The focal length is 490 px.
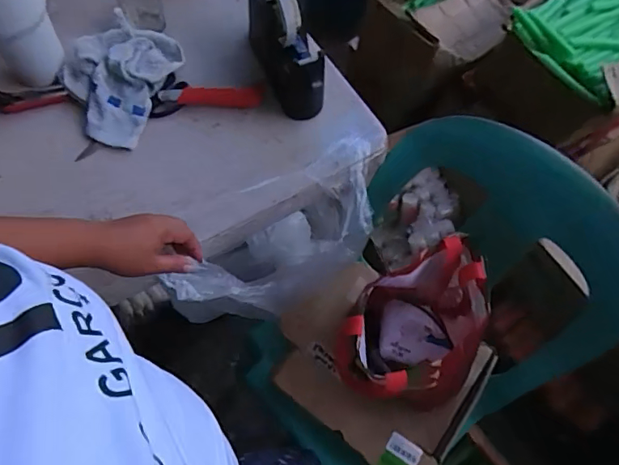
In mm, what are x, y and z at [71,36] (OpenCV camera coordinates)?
(-362, -299, 728)

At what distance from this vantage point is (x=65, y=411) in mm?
188

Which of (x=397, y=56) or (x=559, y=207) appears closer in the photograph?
(x=559, y=207)

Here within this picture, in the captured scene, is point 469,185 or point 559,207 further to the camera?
point 469,185

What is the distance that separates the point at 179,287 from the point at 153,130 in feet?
0.766

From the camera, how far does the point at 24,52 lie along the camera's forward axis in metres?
0.621

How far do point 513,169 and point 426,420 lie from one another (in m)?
0.400

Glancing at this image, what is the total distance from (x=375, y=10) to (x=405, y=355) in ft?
3.150

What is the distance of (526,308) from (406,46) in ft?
2.348

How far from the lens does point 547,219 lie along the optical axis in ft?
2.334

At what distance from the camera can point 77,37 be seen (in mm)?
718

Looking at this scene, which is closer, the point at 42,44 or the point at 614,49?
the point at 42,44

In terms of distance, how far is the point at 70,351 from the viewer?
20.7 cm

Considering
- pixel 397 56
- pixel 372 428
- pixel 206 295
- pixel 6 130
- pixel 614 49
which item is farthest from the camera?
pixel 397 56

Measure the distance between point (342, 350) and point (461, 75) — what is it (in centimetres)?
80.7

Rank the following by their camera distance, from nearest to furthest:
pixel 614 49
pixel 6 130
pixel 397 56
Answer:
pixel 6 130, pixel 614 49, pixel 397 56

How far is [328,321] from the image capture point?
0.851 m

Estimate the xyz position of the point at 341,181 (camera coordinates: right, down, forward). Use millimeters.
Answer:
(44, -71, 679)

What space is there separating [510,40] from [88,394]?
1256 millimetres

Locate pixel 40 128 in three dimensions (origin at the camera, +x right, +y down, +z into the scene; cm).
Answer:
(-38.4, -14.9, 68.2)

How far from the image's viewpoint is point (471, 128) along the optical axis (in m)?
0.680

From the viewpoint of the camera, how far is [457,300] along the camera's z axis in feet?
2.591

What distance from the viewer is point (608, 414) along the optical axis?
1.065 m
